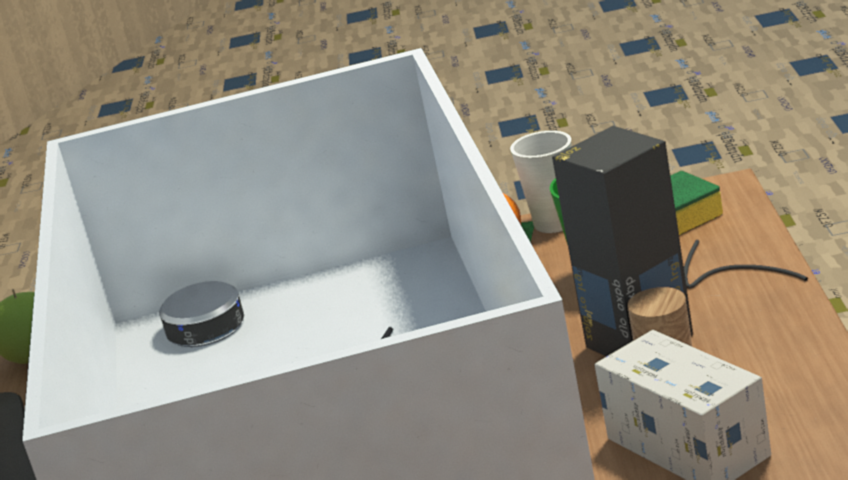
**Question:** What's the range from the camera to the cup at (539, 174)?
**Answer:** 177cm

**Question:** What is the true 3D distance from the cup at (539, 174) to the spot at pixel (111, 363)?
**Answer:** 49cm

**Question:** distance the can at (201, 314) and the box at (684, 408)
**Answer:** 59cm

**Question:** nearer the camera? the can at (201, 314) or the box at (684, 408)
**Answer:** the box

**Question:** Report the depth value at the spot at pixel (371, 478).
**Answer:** 125cm

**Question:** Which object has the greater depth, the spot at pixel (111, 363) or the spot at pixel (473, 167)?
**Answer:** the spot at pixel (111, 363)

